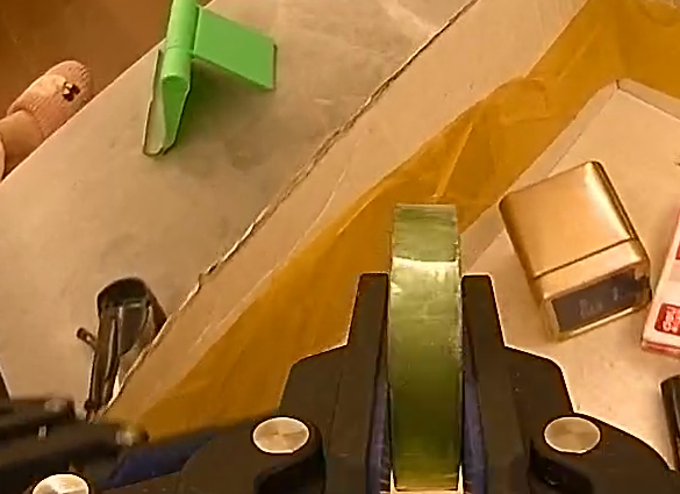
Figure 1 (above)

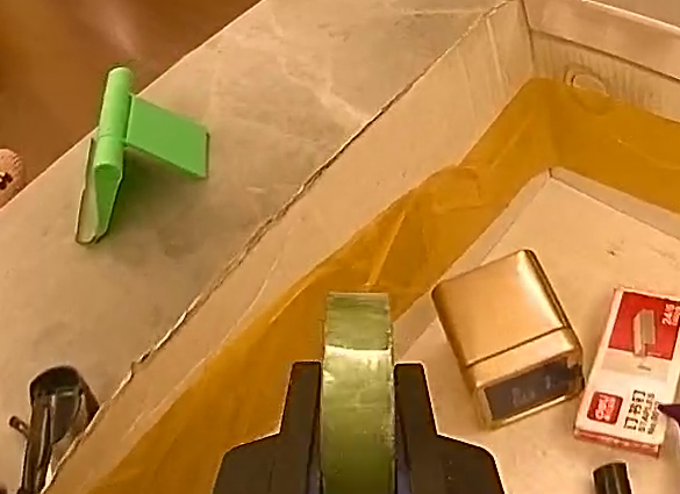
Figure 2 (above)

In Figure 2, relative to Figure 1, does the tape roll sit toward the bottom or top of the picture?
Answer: Bottom.
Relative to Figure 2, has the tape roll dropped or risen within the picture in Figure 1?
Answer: Risen.
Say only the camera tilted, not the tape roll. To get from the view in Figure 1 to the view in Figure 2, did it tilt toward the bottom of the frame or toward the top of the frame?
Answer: Toward the top of the frame.
